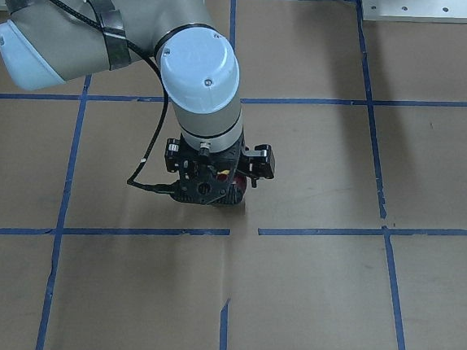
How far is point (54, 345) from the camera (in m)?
0.76
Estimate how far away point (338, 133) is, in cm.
94.4
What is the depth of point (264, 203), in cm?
87.4
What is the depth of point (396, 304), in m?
0.81
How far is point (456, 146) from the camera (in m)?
0.95
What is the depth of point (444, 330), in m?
0.80
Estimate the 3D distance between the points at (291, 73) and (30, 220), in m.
0.49
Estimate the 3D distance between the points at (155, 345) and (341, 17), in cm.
66.9
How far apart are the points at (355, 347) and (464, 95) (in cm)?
48.4
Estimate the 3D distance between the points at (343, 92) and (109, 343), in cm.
54.8
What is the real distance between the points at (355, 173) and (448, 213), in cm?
15.7
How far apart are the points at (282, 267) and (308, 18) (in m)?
0.49
